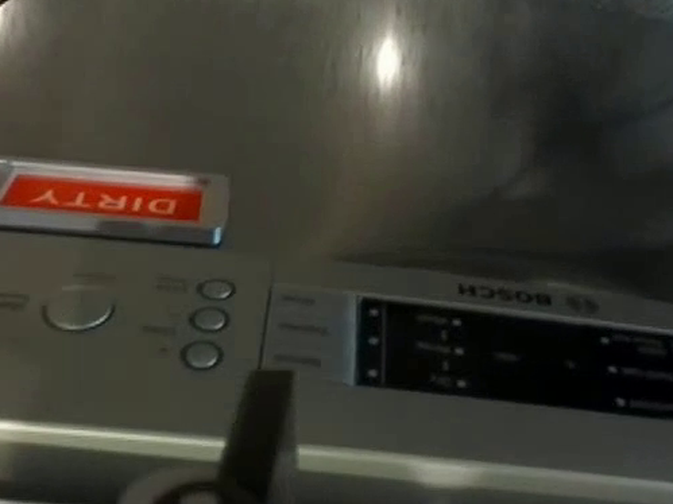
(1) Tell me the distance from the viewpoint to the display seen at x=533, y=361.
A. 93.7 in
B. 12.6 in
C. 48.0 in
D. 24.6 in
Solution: B
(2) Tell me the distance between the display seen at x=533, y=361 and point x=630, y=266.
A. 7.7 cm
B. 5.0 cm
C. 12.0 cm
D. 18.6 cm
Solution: C
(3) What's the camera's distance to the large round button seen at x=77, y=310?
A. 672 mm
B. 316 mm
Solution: B
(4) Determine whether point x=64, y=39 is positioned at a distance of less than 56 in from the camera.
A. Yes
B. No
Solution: A
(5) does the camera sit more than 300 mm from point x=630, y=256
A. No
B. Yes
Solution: B
